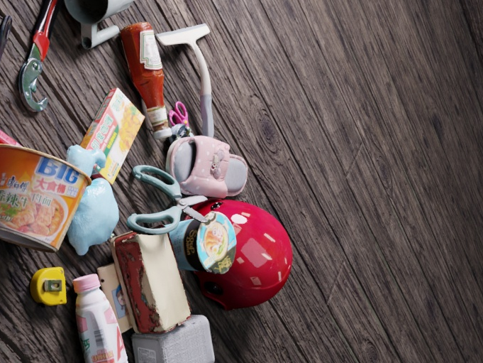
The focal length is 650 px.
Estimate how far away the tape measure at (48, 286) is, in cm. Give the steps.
Edge pixels: (48, 267), (48, 306)
True size ~ 5.8 cm
Size in pixels = 306 - 267 = 39 px
Depth = focal length * true size / size in pixels = 650 * 5.8 / 39 = 96.7 cm
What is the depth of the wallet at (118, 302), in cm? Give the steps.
Edge pixels: (105, 266), (127, 331)
True size ~ 11.6 cm
Size in pixels = sqrt((127 - 105)**2 + (331 - 266)**2) = 69 px
Depth = focal length * true size / size in pixels = 650 * 11.6 / 69 = 109.3 cm
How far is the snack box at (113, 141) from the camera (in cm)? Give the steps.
Edge pixels: (133, 103), (98, 172)
True size ~ 13.0 cm
Size in pixels = sqrt((133 - 98)**2 + (172 - 103)**2) = 77 px
Depth = focal length * true size / size in pixels = 650 * 13.0 / 77 = 109.7 cm
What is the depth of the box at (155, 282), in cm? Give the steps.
Edge pixels: (134, 231), (163, 333)
True size ~ 17.4 cm
Size in pixels = sqrt((163 - 134)**2 + (333 - 231)**2) = 106 px
Depth = focal length * true size / size in pixels = 650 * 17.4 / 106 = 106.7 cm
